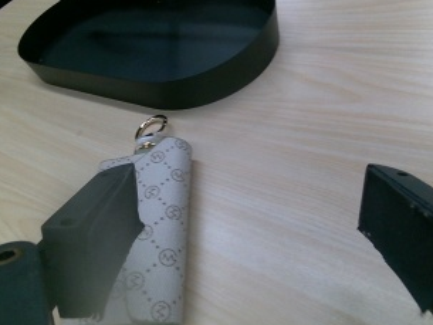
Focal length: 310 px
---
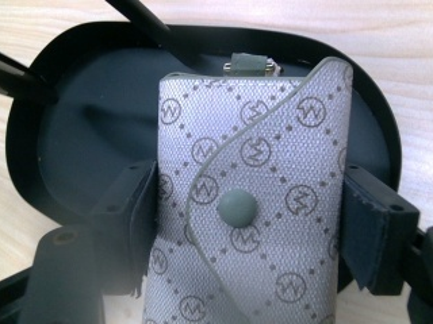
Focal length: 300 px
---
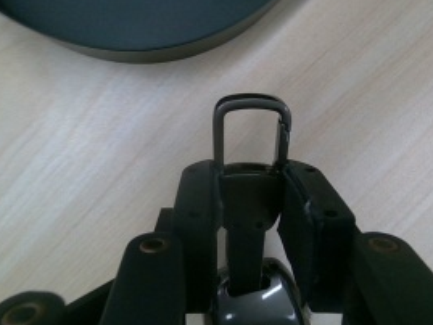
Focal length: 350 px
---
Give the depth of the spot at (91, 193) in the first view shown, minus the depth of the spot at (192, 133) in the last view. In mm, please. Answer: -69 millimeters
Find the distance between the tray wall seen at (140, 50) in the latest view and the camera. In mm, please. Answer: 115 millimeters
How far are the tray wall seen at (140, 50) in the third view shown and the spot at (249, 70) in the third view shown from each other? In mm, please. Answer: 51 millimeters
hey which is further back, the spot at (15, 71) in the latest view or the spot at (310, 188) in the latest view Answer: The spot at (15, 71) in the latest view
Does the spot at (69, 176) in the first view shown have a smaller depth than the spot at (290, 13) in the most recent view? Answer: No
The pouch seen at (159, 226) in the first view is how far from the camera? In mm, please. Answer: 159 millimeters
